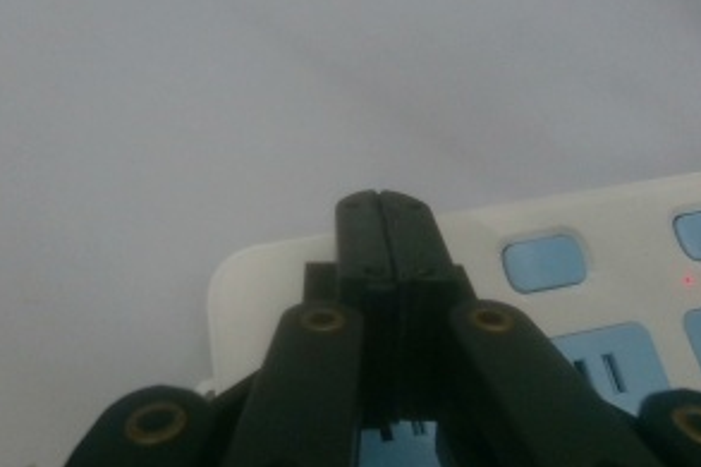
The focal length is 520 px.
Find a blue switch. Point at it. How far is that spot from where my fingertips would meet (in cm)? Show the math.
Where the fingertips would meet: pixel (372, 231), depth ≈ 11.2 cm
Blue switch: pixel (544, 262), depth ≈ 11.5 cm
Forward = object depth - fingertip depth = 11.5 - 11.2 = 0.3 cm
Right of the fingertips ≈ 3.8 cm
Down from the fingertips ≈ 0.7 cm
Total distance = √(forward² + right² + down²) = √(0.3² + 3.8² + 0.7²) = 3.9 cm
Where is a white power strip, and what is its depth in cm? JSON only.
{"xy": [663, 274], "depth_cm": 11.5}
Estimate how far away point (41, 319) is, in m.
0.136
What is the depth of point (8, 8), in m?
0.173
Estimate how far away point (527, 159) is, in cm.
16.0
